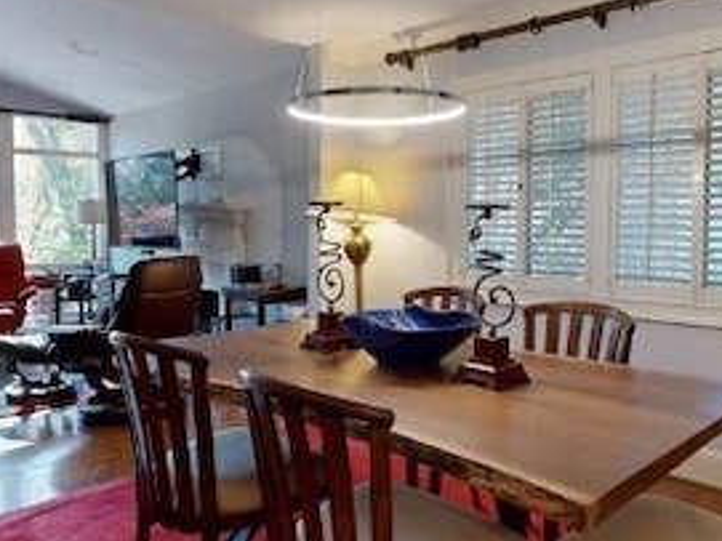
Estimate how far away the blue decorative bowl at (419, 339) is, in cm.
193.6
